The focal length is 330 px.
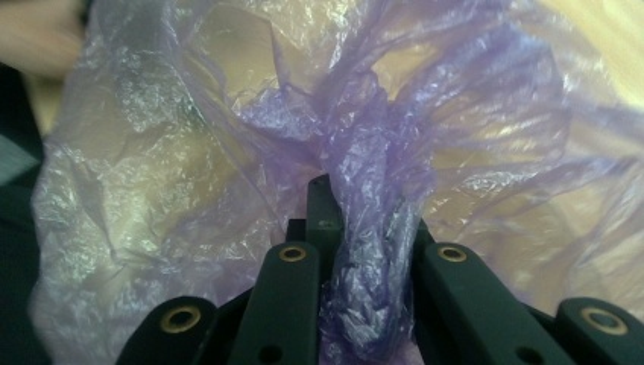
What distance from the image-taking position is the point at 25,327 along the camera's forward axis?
0.25 meters

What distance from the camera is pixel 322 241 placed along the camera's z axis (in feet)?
0.27

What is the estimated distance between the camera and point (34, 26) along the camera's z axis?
0.715 feet

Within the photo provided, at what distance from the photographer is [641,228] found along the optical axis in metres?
0.22

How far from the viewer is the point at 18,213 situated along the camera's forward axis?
279 mm

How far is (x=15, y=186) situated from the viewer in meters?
0.29
